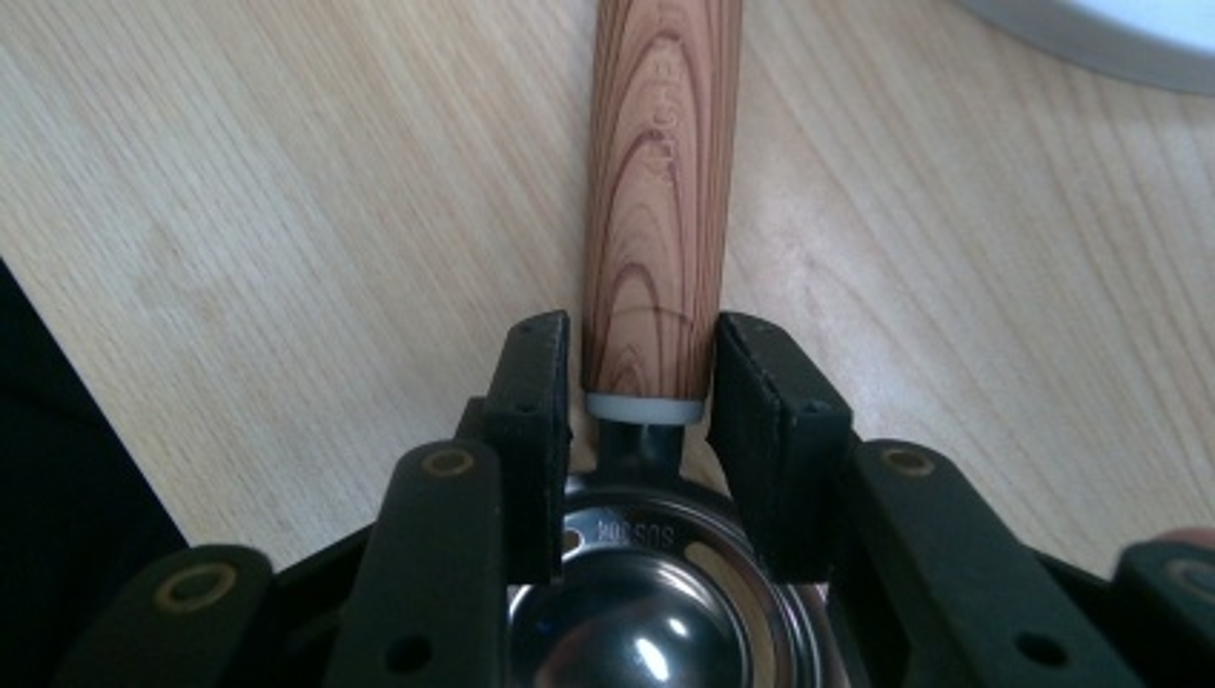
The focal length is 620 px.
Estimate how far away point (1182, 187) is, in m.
0.113
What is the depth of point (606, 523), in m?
0.090
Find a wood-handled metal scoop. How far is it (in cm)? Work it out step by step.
Position in the image: (663, 184)
Endpoints: (588, 206), (726, 214)
Size in pixels = sqrt((726 - 588)^2 + (214 - 206)^2) = 138 px
Real size: about 2.0 cm
Depth = focal length * real size / size in pixels = 620 * 2.0 / 138 = 9.0 cm
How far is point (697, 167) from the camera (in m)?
0.088
